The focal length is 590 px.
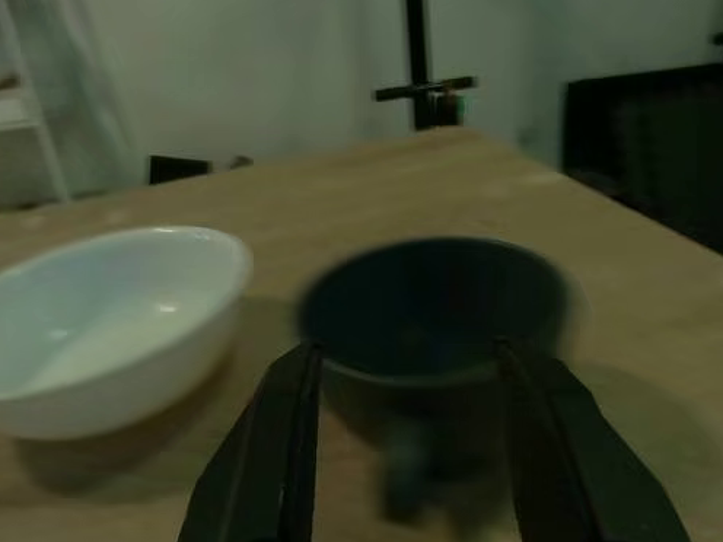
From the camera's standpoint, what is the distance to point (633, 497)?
6.8 cm

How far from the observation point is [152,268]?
1.042 feet

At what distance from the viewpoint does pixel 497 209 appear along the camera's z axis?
41.2cm

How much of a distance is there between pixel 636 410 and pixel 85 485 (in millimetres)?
207

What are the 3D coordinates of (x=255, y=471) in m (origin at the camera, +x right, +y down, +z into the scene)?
(-0.013, 0.024, 0.071)

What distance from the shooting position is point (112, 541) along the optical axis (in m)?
0.198

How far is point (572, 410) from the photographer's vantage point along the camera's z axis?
3.16 inches

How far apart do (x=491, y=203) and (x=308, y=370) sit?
1.145ft

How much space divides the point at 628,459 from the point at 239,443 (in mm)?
48

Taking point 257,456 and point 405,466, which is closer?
point 257,456

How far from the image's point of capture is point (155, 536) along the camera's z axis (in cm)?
19.8

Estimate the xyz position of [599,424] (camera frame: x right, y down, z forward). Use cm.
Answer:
(3.1, 2.0, 7.8)

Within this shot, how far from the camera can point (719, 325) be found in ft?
0.848

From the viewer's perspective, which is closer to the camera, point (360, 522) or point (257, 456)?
point (257, 456)

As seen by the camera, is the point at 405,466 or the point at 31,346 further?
the point at 31,346

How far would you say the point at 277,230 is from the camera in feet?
1.408

